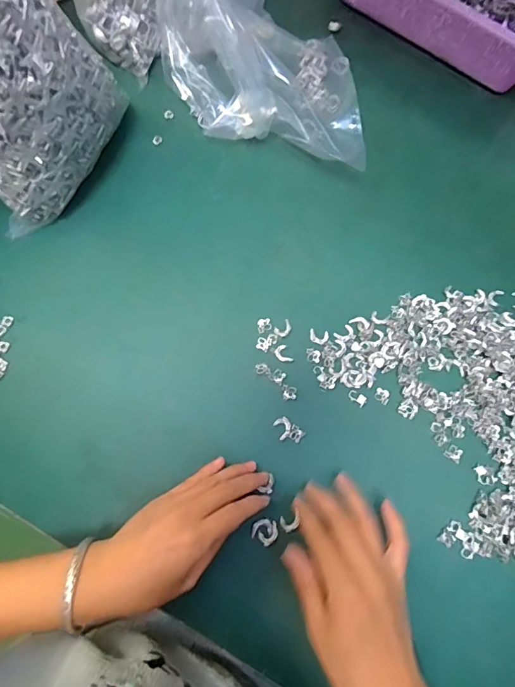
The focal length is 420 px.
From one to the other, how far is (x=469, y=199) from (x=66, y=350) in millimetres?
456

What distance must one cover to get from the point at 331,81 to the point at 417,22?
13.9 cm

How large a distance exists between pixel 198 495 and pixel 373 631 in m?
0.147

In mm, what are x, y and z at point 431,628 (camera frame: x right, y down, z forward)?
(141, 231, 338)

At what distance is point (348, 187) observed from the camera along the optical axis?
464mm

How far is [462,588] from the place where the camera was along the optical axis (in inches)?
13.78

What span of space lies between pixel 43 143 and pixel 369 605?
17.18 inches

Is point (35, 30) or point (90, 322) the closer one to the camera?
point (35, 30)

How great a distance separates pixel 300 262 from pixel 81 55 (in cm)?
26.5

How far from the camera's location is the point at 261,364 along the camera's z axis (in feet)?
1.317

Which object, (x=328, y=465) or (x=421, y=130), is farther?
(x=421, y=130)

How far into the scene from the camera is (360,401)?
0.393 meters

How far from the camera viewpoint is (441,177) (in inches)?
18.49

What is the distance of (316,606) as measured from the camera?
0.287 metres

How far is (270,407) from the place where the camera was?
0.392m

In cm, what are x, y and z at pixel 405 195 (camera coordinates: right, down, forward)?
(16.4, -16.4, 46.2)

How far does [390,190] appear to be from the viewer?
463mm

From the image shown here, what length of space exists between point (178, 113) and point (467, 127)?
33.6 cm

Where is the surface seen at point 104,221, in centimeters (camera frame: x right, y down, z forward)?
(-16.1, -12.8, 43.8)

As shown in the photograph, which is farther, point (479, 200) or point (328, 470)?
point (479, 200)

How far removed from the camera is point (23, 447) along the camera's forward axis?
0.376 m

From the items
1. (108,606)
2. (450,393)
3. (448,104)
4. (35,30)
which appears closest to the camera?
(108,606)

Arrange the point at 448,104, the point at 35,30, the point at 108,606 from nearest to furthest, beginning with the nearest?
the point at 108,606 → the point at 35,30 → the point at 448,104
